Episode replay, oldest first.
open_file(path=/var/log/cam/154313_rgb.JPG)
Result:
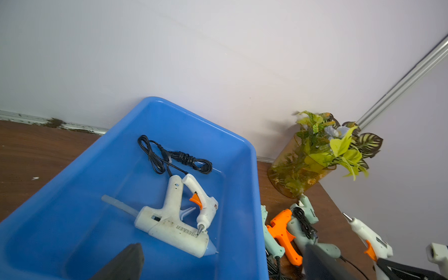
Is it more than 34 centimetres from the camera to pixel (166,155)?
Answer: yes
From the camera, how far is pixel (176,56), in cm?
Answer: Roughly 39.7 centimetres.
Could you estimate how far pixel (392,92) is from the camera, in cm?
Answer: Somewhere near 64.2 centimetres.
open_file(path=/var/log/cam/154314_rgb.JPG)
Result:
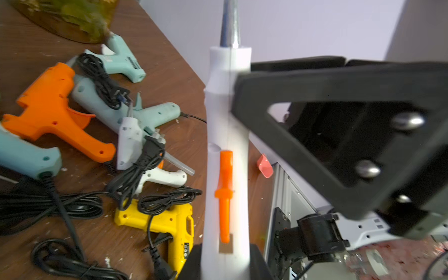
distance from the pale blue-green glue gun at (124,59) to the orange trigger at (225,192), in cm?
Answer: ~36.0 centimetres
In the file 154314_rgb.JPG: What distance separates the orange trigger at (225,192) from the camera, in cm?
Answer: The camera is 6.7 centimetres from the orange trigger at (225,192).
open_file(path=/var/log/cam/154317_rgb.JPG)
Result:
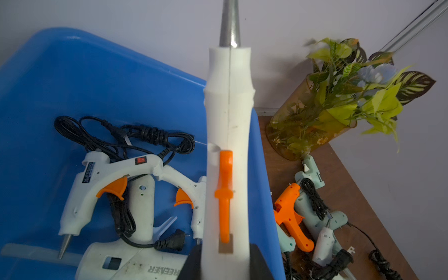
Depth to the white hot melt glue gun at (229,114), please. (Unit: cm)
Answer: 7.3 centimetres or so.
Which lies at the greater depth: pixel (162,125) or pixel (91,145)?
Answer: Looks like pixel (162,125).
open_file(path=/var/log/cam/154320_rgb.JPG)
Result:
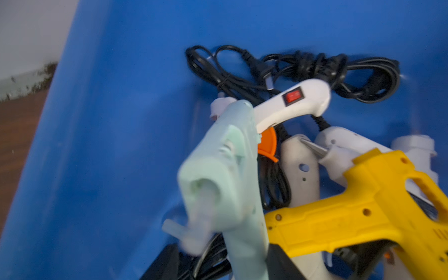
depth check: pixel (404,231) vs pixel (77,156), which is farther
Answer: The more distant is pixel (404,231).
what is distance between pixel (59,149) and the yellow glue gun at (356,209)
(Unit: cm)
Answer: That's roughly 17.3 centimetres.
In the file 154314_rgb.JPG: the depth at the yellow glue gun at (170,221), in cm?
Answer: Roughly 24.0 centimetres from the viewpoint.
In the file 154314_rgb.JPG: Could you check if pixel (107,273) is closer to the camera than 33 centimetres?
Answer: yes
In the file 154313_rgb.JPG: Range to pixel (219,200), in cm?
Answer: I'd estimate 43.7 centimetres.
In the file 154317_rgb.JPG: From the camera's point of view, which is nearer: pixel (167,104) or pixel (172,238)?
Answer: Pixel (172,238) is closer.
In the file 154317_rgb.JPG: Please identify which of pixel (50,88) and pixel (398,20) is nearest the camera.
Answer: The closer one is pixel (50,88).
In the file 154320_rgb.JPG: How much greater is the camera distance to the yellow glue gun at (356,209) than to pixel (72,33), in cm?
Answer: The yellow glue gun at (356,209) is 4.6 centimetres farther back.
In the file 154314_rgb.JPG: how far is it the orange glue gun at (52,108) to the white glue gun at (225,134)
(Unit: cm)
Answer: They're about 24.7 centimetres apart.
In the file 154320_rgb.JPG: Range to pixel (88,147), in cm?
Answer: 7.9 centimetres or so.
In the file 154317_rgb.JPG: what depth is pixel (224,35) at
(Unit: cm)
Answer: I'd say 7.3 centimetres.
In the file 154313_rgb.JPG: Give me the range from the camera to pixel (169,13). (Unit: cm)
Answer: 34.7 centimetres.
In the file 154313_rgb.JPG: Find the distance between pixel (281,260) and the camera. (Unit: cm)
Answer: The camera is 39.9 centimetres from pixel (281,260).
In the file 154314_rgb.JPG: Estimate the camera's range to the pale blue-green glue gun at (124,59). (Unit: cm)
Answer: Depth: 32.6 centimetres.
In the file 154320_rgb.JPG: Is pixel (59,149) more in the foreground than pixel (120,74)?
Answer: yes
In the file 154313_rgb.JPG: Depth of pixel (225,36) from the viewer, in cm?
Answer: About 39.8 centimetres from the camera.
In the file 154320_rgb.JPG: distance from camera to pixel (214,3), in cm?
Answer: Looks like 16.1 centimetres.
